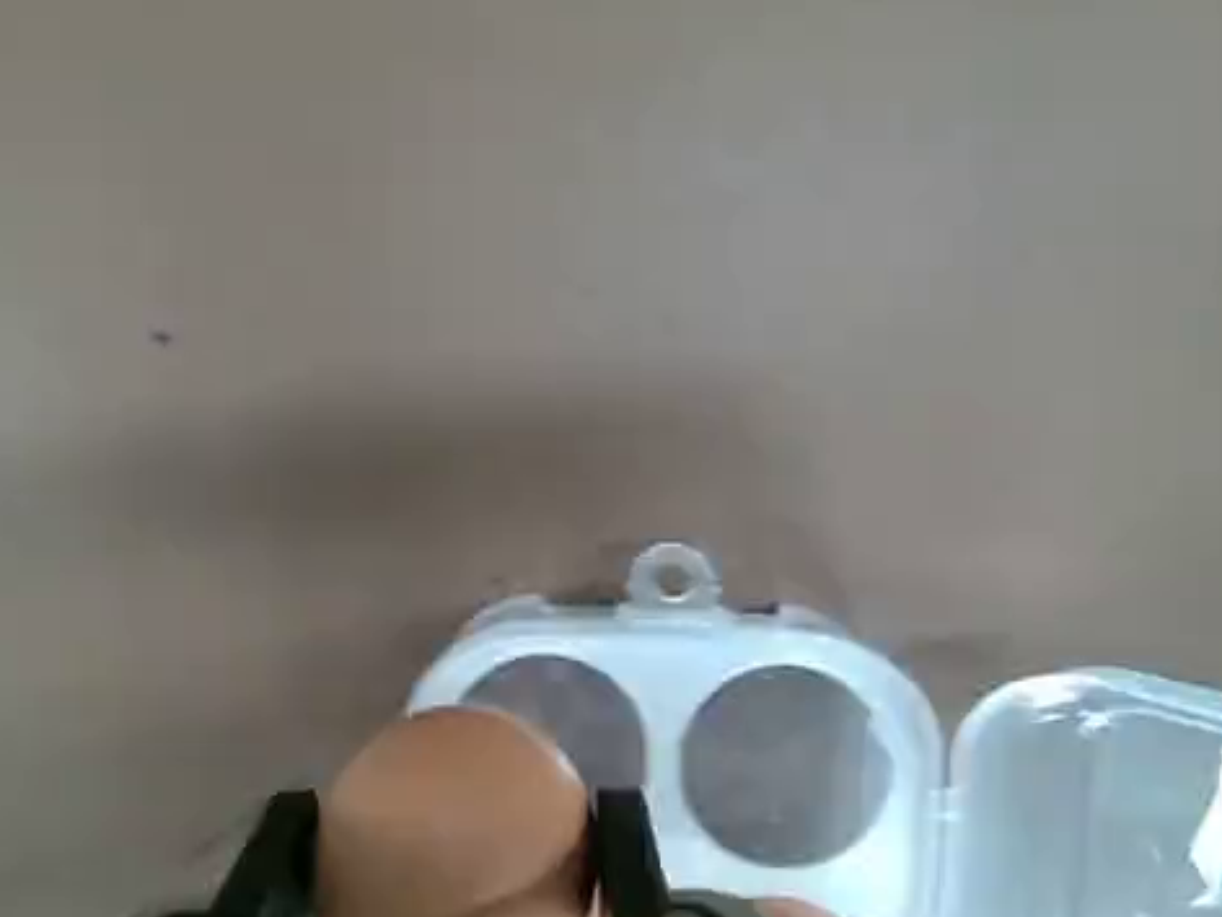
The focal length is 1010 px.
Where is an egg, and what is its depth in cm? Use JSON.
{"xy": [454, 861], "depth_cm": 13.1}
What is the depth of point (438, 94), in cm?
20.8
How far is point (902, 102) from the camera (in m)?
0.20
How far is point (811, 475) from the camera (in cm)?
21.2
